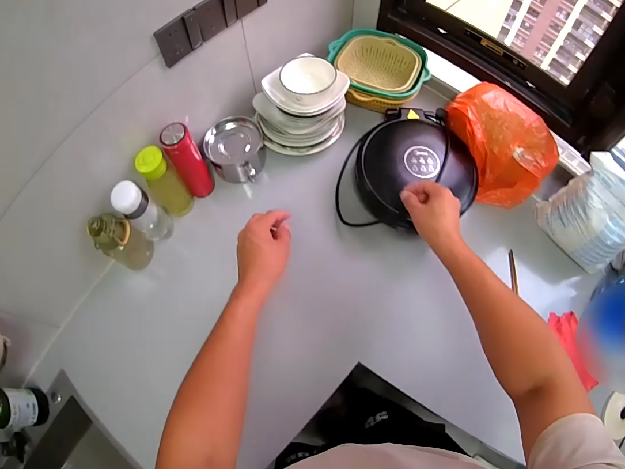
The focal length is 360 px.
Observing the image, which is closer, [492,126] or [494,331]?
[494,331]

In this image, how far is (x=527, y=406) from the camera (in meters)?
0.33

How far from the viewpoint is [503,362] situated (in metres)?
0.40

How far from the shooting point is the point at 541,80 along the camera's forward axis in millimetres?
721

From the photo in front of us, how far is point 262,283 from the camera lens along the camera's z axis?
19.00 inches

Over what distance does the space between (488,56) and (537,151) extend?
317mm

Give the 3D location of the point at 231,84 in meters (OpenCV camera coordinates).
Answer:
(-0.196, -0.344, 0.759)

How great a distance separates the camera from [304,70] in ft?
2.42

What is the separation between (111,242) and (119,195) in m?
0.10

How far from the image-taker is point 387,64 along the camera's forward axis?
902 millimetres

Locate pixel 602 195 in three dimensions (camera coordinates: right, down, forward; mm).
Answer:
(623, -74, 572)

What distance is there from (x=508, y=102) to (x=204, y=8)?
0.68m

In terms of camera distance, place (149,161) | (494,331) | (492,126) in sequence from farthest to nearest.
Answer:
(492,126)
(149,161)
(494,331)

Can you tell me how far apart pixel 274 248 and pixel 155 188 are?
403 millimetres

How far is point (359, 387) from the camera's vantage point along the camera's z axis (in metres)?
1.39

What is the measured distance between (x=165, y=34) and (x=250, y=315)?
1.597 ft

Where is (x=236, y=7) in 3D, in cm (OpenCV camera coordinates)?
(-16.1, -44.1, 58.1)

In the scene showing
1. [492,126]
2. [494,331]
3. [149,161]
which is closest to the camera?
[494,331]

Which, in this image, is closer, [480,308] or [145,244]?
[480,308]

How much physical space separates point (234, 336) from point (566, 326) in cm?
75.9

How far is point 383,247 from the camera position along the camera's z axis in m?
0.76

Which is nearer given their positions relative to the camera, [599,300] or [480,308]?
[480,308]

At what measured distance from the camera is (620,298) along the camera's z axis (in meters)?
0.61
